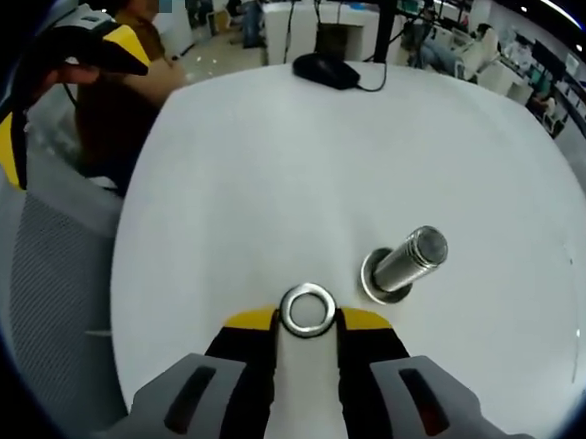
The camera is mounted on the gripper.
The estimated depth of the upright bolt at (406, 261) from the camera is 79 mm.
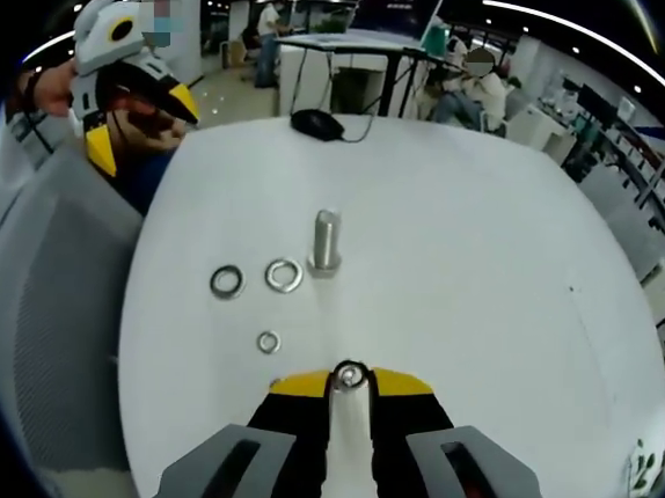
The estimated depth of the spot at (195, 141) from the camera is 386 mm.
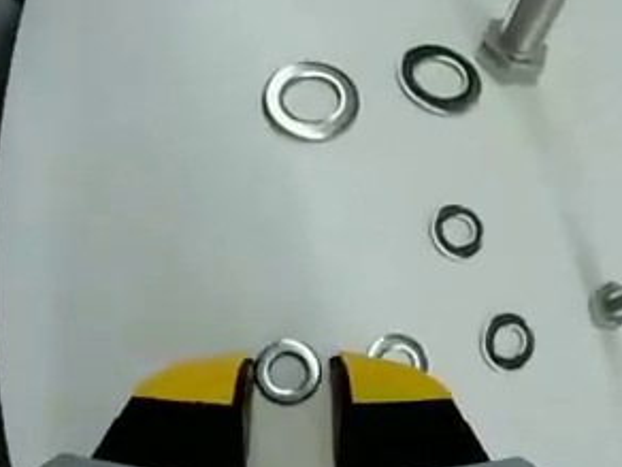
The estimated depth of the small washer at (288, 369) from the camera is 131 mm.
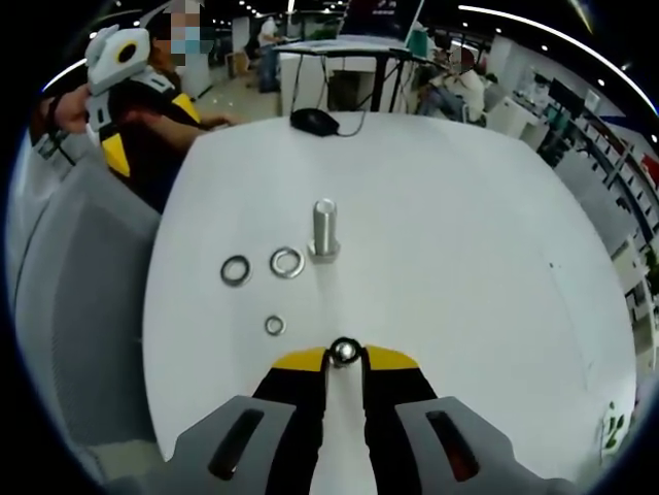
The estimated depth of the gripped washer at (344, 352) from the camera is 121 mm.
